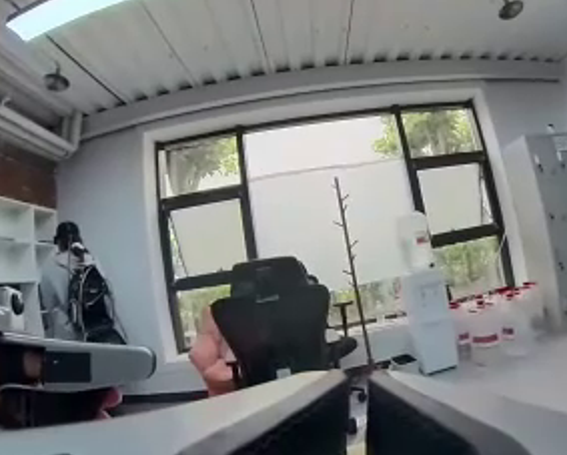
the surface at (x=299, y=307) depth from viewpoint	1.3 meters.
Euclidean distance the surface at (x=541, y=395) to the surface at (x=431, y=117)	2.9 meters.
greater camera distance (the surface at (x=541, y=395), the surface at (x=443, y=283))	The surface at (x=443, y=283).
the surface at (x=93, y=83) depth estimate	2.6 meters.
viewer distance to the surface at (x=233, y=259)	3.1 meters.
range the surface at (x=93, y=83) to the surface at (x=233, y=259)	2.2 meters.
estimated 3D distance, the surface at (x=299, y=307) to the surface at (x=481, y=243)	2.6 meters.
depth at the surface at (x=481, y=243)	2.8 meters.
